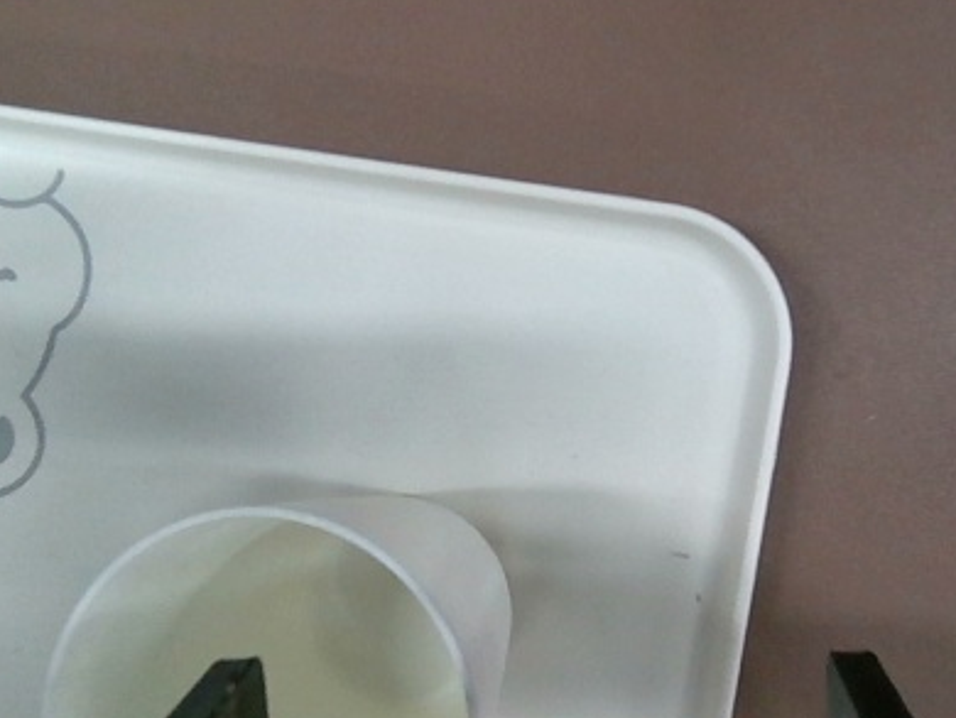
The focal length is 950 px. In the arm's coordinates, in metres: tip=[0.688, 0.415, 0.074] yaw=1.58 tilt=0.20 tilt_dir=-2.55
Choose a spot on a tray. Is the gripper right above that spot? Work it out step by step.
Tray: pixel (104, 332)
Going straight down, the gripper lands at: (595, 578)
Offset right in the image ≈ -0.132 m
Offset up in the image ≈ 0.064 m
Image right, in the arm's axes = (cos(yaw), sin(yaw)) = (cos(1.58), sin(1.58)) = (-0.009, 1.000)
Image up, in the arm's axes = (-sin(yaw), cos(yaw)) = (-1.000, -0.009)
Move = offset right * image right + offset up * image up = -0.132 * (-0.009, 1.000) + 0.064 * (-1.000, -0.009) = (-0.063, -0.133) m
Goal = tip + move = (0.688, 0.415) + (-0.063, -0.133) = (0.625, 0.282) m
Distance to move = sqrt((-0.063)^2 + (-0.133)^2) = 0.147 m
Lined up (within 0.02 m)? 0.147 >= 0.02, so no
